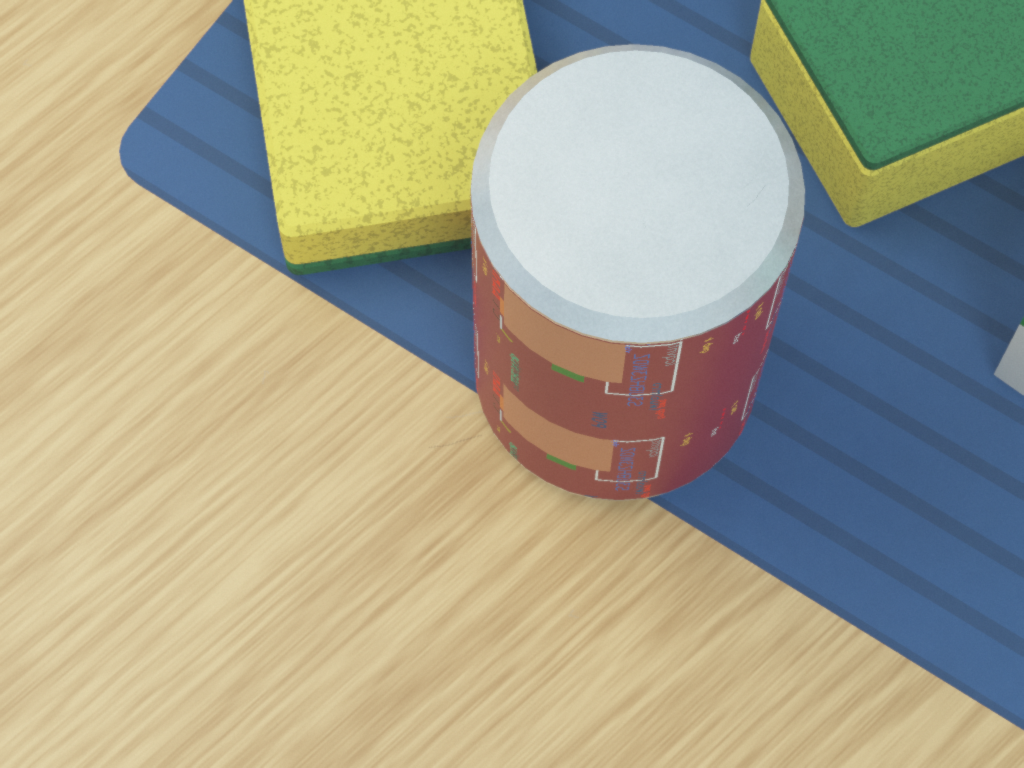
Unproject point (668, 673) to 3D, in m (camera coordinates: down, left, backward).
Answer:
(0.073, -0.039, -0.576)

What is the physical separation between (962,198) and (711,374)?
0.139 meters

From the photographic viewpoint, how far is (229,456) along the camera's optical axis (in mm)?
598

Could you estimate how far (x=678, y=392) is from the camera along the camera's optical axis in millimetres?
525

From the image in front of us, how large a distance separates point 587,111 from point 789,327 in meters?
0.124

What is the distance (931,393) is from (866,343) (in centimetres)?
2.2

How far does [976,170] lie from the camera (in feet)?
2.047

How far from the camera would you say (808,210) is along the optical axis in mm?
626

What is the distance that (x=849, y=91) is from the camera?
594mm

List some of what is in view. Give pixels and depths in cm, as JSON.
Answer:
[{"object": "can", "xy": [628, 266], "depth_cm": 49.7}]

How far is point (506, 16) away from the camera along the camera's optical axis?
61.8 cm

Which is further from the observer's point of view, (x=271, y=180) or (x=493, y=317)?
(x=271, y=180)

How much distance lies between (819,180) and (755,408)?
70 millimetres

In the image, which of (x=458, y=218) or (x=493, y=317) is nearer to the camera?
(x=493, y=317)

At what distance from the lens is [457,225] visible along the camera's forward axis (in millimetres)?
605

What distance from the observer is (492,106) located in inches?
23.91

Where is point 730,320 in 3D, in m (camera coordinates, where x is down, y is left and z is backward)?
(-0.014, -0.047, -0.498)
